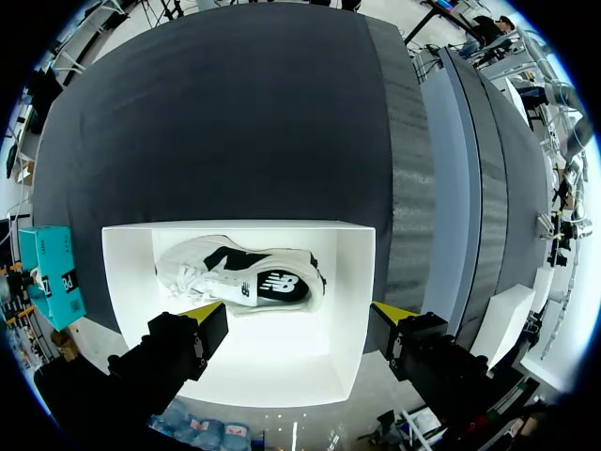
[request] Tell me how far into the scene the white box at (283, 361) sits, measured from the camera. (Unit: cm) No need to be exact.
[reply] 37
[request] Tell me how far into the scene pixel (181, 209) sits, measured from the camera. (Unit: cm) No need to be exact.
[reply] 32
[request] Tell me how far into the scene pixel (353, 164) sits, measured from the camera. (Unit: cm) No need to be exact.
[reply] 35
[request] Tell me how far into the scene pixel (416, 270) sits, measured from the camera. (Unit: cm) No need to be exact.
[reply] 39
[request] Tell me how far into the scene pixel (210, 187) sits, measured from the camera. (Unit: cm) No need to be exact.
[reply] 33
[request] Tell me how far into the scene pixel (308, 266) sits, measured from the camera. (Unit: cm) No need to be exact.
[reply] 29
